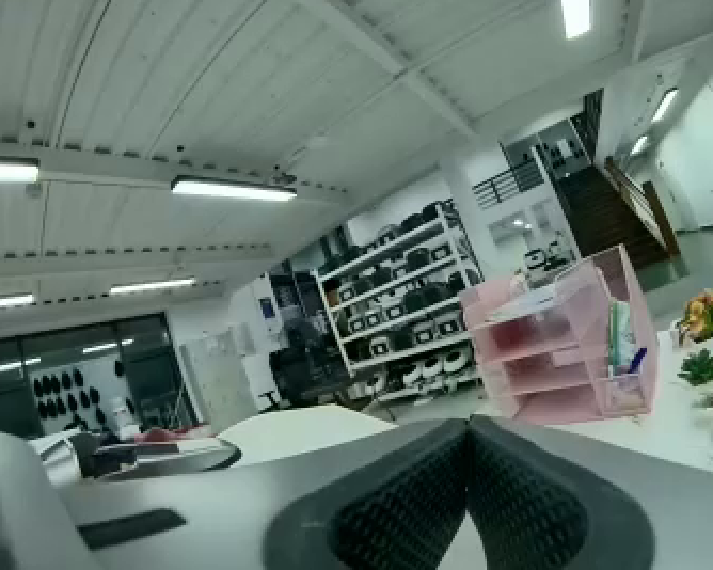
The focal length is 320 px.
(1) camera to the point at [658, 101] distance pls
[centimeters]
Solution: It's 287.1 cm away.
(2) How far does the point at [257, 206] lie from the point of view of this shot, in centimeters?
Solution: Approximately 415.3 cm.
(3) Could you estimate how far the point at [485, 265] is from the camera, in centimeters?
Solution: Depth: 336.5 cm.
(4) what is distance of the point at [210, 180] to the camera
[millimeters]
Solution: Around 2627 mm.
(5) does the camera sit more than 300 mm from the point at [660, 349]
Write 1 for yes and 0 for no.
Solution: 1
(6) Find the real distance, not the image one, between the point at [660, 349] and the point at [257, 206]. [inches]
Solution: Just about 168.3 in.
